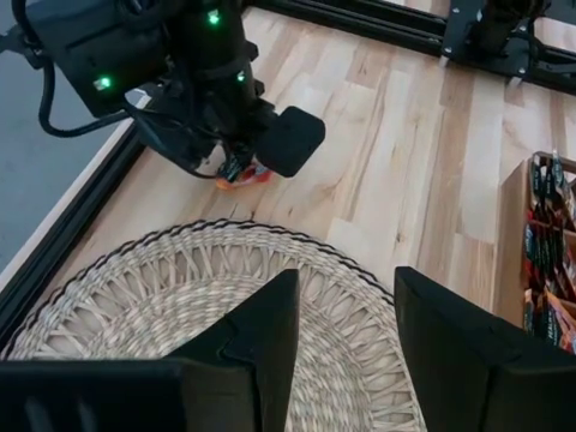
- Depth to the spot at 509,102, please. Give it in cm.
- 52.8 cm
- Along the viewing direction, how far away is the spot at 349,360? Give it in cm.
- 33.6 cm
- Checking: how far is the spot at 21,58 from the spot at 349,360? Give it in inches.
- 80.9 in
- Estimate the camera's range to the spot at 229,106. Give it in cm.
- 31.7 cm
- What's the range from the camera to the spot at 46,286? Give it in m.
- 0.363 m
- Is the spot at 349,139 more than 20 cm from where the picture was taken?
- yes
